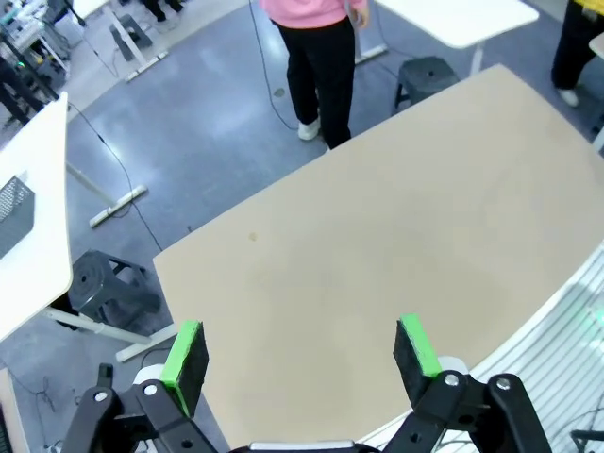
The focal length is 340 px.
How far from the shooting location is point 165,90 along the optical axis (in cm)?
258.0

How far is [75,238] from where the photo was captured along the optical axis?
211.2cm

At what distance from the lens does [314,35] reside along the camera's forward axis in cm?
116.9

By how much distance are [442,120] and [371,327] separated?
0.57 metres

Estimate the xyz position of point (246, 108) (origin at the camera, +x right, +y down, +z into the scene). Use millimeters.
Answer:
(-380, -864, 2253)

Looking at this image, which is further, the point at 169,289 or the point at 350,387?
the point at 169,289

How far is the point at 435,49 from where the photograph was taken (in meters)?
2.17

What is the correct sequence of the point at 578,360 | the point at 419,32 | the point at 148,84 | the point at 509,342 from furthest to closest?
the point at 148,84 > the point at 419,32 > the point at 578,360 > the point at 509,342

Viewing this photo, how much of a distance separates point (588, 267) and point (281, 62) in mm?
2412

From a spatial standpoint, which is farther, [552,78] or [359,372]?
[552,78]

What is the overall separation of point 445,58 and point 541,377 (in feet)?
7.34

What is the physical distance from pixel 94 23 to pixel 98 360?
16.431 ft

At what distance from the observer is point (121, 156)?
2.34m

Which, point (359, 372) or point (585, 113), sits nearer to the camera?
point (359, 372)

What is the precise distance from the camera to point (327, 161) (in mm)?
841

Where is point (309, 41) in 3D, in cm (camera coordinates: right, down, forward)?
(2.9, -75.3, 121.3)

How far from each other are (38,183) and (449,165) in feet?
4.86

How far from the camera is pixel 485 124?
2.616ft

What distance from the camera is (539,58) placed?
1982mm

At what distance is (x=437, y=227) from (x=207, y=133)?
1905 millimetres

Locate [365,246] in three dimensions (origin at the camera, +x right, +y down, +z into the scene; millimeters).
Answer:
(138, 30, 728)

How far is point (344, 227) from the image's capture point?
29.79 inches

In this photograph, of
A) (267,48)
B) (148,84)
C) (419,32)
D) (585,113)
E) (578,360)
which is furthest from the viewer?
(148,84)
